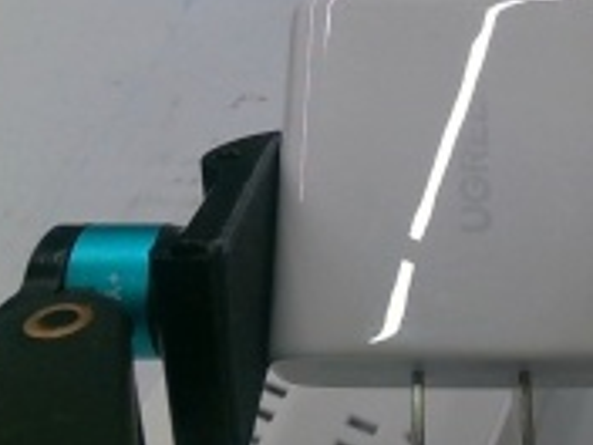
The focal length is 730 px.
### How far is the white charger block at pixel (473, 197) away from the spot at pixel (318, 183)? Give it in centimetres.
2.0

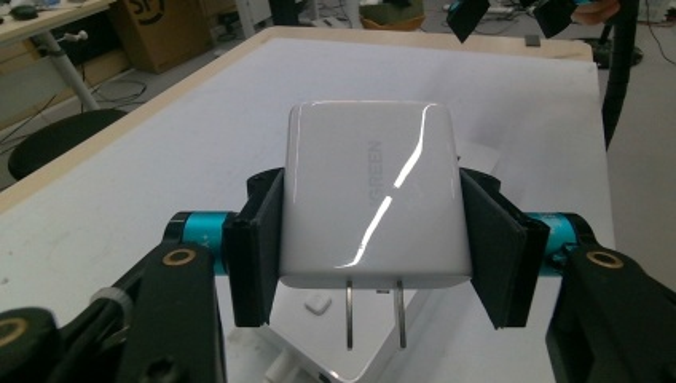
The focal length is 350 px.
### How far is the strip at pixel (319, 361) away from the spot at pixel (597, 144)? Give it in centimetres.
32.3

